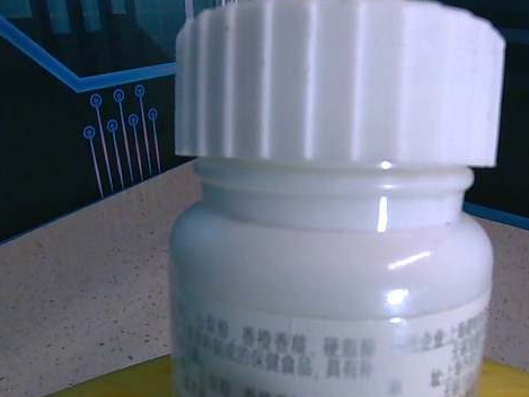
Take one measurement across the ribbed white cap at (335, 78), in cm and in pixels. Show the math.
Actual span ≈ 3.9 cm
Edge pixels: (177, 74), (501, 83)
Span in the image = √((501 − 177)² + (83 − 74)²) = 324 px
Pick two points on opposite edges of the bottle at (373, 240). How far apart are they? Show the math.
Actual span ≈ 4.1 cm
Edge pixels: (172, 234), (489, 245)
Span in the image = √((489 − 172)² + (245 − 234)²) = 317 px
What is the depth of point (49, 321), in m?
0.39
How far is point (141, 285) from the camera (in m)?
0.44
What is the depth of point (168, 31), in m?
0.65
